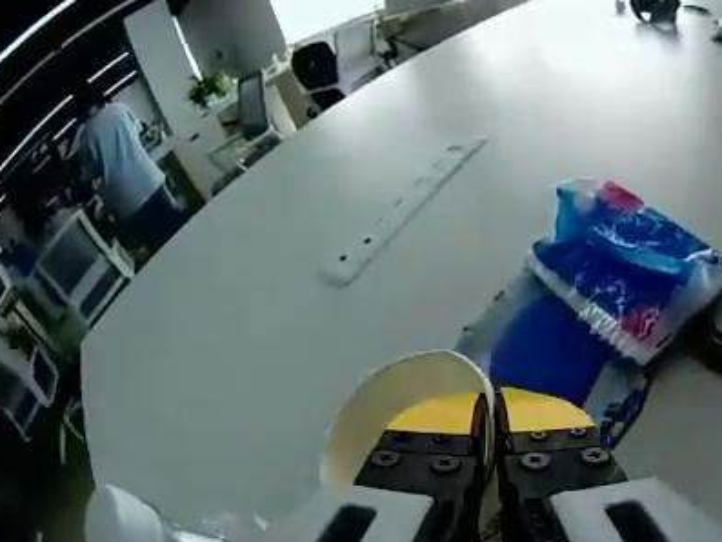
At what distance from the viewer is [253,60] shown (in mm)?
4448

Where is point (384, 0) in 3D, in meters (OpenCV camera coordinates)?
(0.046, -2.211, 2.649)

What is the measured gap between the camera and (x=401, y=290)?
362mm

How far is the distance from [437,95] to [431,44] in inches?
80.73

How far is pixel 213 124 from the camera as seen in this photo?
2.74 m

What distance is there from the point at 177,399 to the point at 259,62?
5.01 m

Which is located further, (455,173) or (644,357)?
(455,173)

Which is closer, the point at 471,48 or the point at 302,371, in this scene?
the point at 302,371

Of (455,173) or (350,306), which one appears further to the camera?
(455,173)

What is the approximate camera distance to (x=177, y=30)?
14.671 feet

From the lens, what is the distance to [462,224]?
0.39m

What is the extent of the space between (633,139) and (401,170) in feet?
1.05

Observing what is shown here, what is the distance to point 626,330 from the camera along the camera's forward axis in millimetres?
197

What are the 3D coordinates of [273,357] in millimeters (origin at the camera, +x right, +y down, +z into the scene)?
(-91, 86, 378)

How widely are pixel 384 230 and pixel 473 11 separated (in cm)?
230.4

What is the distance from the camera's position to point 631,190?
30.3cm

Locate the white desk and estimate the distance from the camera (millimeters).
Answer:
[404,91], 829 millimeters

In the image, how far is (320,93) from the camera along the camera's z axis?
7.771 ft
